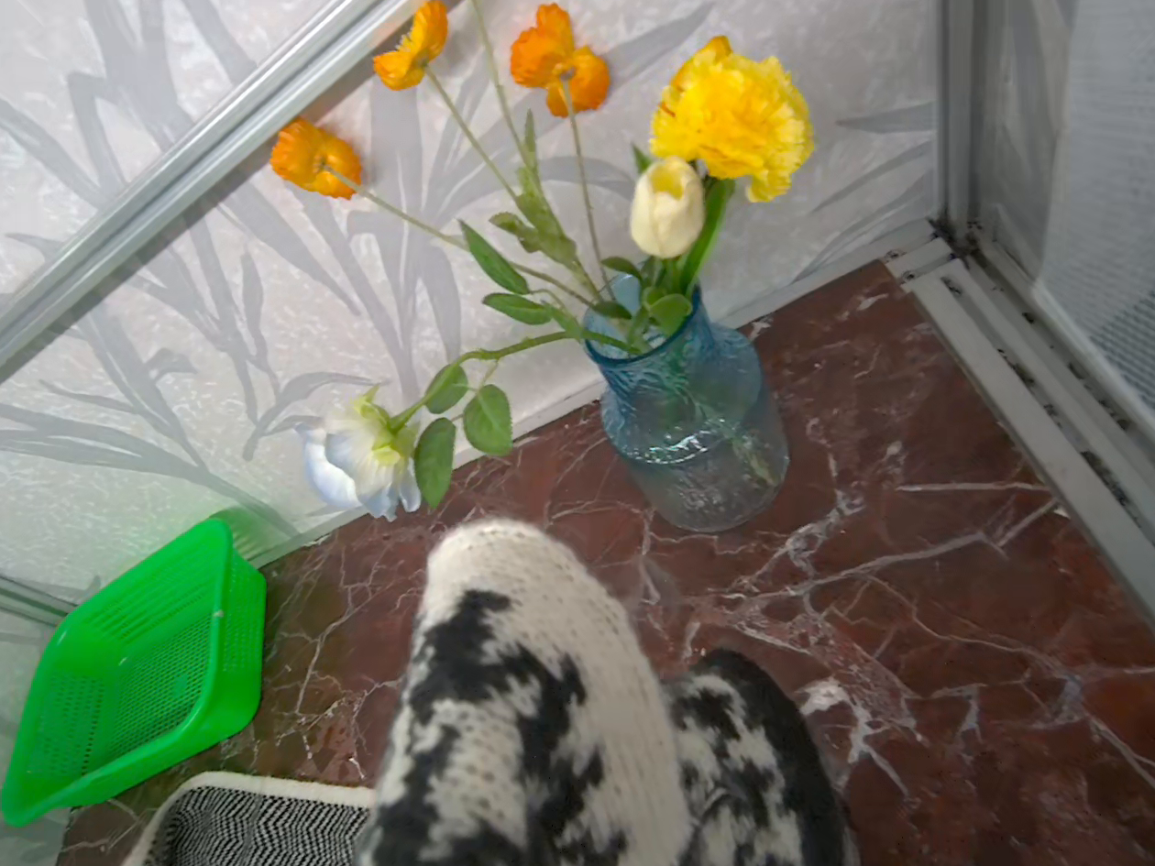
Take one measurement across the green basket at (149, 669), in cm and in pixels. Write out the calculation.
Physical size ≈ 37.8 cm
Opposite edges: (9, 767), (264, 596)
Size in pixels = √((264 - 9)² + (767 - 596)²) = 307 px
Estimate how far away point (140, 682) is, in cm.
86.2
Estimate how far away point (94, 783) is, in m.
0.671
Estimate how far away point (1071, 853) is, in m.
0.334
